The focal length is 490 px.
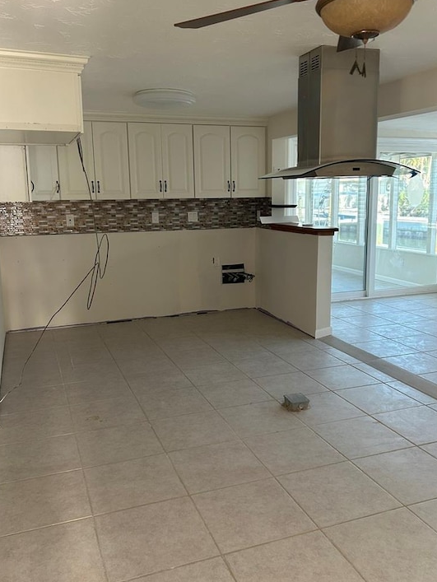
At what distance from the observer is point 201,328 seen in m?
5.04

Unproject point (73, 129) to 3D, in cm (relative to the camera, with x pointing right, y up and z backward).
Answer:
(-87, 97, -293)

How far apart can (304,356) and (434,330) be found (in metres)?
1.62

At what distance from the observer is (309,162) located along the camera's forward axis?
319 centimetres

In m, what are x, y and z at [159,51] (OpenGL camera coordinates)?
(-0.35, 1.40, -2.83)

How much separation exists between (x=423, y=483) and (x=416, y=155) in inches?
203

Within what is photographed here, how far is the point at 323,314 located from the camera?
463 centimetres

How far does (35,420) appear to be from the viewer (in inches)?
120

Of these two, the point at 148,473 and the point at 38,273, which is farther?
the point at 38,273

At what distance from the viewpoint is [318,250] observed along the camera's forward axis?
4490 millimetres

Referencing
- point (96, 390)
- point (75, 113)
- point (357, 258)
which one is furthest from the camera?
point (357, 258)

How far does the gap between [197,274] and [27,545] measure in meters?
3.90

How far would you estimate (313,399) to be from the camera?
3.26 meters

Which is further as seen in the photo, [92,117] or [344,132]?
[92,117]

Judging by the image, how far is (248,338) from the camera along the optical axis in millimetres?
4657

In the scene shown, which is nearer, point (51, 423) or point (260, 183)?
point (51, 423)

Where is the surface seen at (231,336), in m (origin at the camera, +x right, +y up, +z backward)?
(0.13, -0.44, -4.76)

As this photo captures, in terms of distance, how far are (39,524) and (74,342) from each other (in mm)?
2652

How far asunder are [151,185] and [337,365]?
2712 millimetres

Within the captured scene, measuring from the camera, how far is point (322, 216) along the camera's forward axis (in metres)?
6.76

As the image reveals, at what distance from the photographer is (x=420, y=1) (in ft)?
7.01

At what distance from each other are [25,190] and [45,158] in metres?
0.58

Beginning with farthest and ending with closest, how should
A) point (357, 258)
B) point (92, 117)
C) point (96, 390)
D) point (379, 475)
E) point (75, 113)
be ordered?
point (357, 258)
point (92, 117)
point (96, 390)
point (75, 113)
point (379, 475)
